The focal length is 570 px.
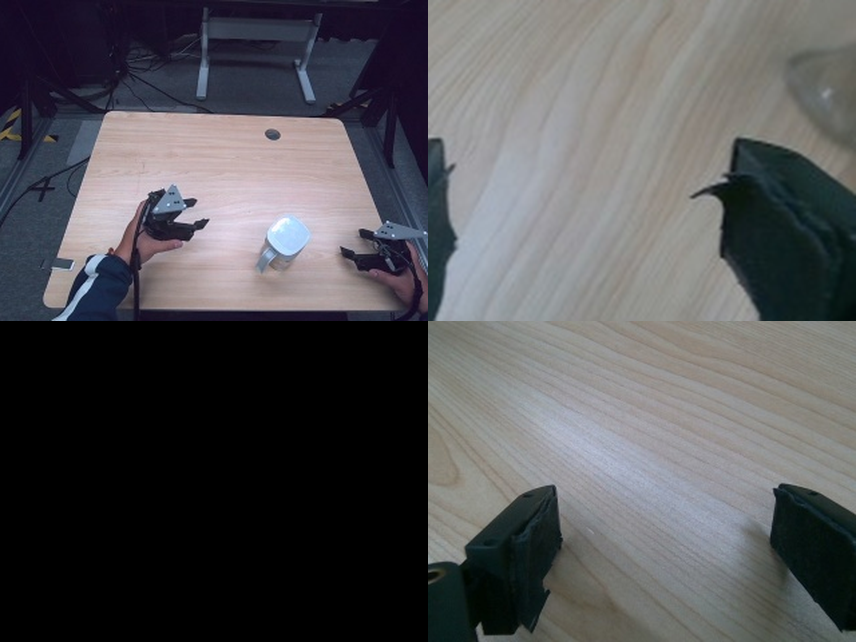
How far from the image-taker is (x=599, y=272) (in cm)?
20.3

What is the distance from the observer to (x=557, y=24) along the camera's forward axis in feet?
0.972

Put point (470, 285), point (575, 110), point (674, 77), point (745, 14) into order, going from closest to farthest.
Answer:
point (470, 285) → point (575, 110) → point (674, 77) → point (745, 14)

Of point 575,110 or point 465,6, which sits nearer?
point 575,110

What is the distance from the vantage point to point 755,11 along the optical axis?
32.1cm

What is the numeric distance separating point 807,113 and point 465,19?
17.6 centimetres

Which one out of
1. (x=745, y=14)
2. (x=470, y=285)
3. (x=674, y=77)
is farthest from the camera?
(x=745, y=14)

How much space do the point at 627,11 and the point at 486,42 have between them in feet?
0.256

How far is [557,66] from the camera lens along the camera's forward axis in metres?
0.275

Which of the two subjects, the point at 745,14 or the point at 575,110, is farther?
the point at 745,14

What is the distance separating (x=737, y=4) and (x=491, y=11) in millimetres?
133

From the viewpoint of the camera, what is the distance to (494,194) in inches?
8.67

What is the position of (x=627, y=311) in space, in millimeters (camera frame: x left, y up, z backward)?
(5, -52, -194)

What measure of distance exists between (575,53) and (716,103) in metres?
0.073

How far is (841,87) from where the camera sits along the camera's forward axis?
0.935 ft

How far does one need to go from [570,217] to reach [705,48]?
0.412ft

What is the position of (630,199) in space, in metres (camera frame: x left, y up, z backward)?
(0.006, -0.016, -0.227)

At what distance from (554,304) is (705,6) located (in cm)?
19.5

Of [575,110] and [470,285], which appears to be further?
[575,110]

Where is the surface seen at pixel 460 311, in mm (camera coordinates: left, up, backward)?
(62, -52, -185)

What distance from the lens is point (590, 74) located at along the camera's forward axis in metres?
0.273

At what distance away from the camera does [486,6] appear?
0.989ft

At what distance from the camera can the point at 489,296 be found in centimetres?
19.1
